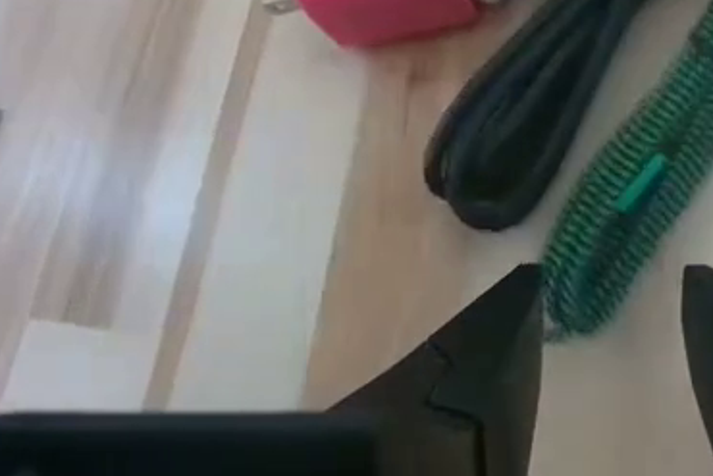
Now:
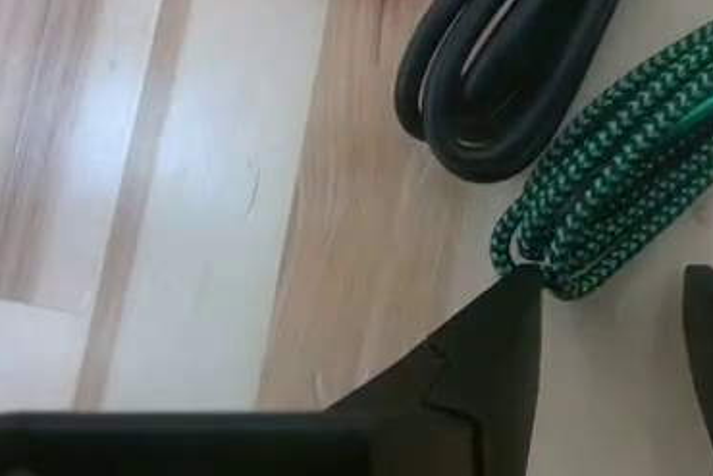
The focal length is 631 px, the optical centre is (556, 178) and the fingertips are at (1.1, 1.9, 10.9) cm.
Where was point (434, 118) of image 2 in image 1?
[455, 182]
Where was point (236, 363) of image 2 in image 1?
[282, 377]
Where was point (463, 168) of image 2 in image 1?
[475, 221]
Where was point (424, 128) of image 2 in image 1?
[446, 189]
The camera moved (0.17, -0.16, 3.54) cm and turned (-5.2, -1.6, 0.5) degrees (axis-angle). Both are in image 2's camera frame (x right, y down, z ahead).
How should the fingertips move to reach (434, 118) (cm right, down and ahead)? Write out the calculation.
Match in image 1: (455, 182)
Lens distortion: small
With the camera's turn undone = (455, 182) rotated by (5.2, 1.6, -0.5) degrees = (472, 126)
Parallax in x = 472 - 434 = 38 px
Pixels from centre = 472 - 556 = -84 px
Depth = (focal length * move right - pixels from centre * move ahead) / parallax = (631 * 0.17 - (-84) * 3.54) / 38 = (107.27 - (-297.36)) / 38 = 404.63 / 38 = 10.6 cm
Right of the camera = (x - centre x) * depth / focal length = (434 - 556) * 10.6 / 631 = -2.0 cm
Down from the camera = (y - centre y) * depth / focal length = (118 - 178) * 10.6 / 631 = -1.0 cm
From the fingertips = (right, down, depth) - fingertips = (-2.0, -1.0, 10.6) - (1.1, 1.9, 10.9) = (-3.1, -2.9, -0.3) cm
If I closed now, would that point be between the fingertips? no
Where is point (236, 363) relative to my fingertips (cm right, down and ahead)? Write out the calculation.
Match in image 1: (282, 377)
Lens distortion: small
With the camera's turn undone = (282, 377) rotated by (5.2, 1.6, -0.5) degrees = (310, 316)
Parallax in x = 310 - 236 = 74 px
Pixels from centre = 310 - 556 = -246 px
Depth = (focal length * move right - pixels from centre * move ahead) / parallax = (631 * 0.17 - (-246) * 3.54) / 74 = (107.27 - (-870.84)) / 74 = 978.11 / 74 = 13.2 cm
Right of the camera = (x - centre x) * depth / focal length = (236 - 556) * 13.2 / 631 = -6.7 cm
Down from the camera = (y - centre y) * depth / focal length = (363 - 178) * 13.2 / 631 = 3.9 cm
From the fingertips = (right, down, depth) - fingertips = (-6.7, 3.9, 13.2) - (1.1, 1.9, 10.9) = (-7.8, 2.0, 2.3) cm
If I closed now, would that point be between the fingertips? no
